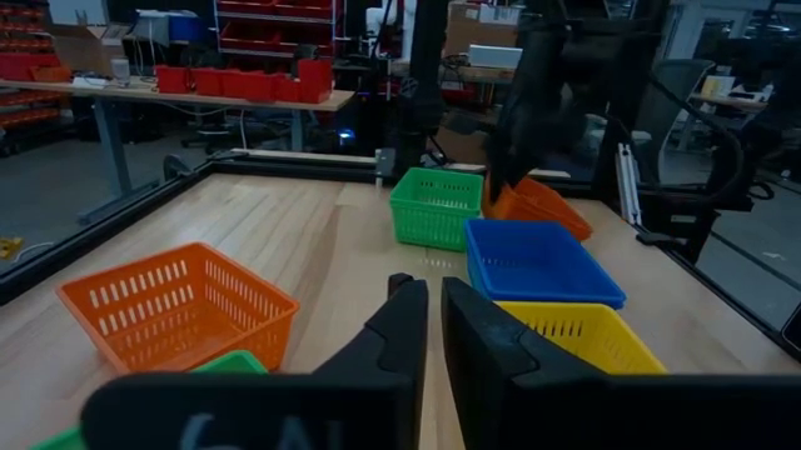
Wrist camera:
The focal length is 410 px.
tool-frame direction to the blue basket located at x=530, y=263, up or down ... down
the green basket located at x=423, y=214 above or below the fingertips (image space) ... above
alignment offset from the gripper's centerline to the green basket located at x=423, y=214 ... 14 mm right, 104 mm down
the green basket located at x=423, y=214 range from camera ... 522 mm
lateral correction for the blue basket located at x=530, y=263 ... right
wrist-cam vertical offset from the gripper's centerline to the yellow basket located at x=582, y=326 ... 125 mm down
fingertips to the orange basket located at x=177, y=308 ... 342 mm
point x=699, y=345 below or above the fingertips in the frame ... below
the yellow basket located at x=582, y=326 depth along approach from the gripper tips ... 176 mm
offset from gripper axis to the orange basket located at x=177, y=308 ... 218 mm left, 138 mm down
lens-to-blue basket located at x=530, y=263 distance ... 482 mm
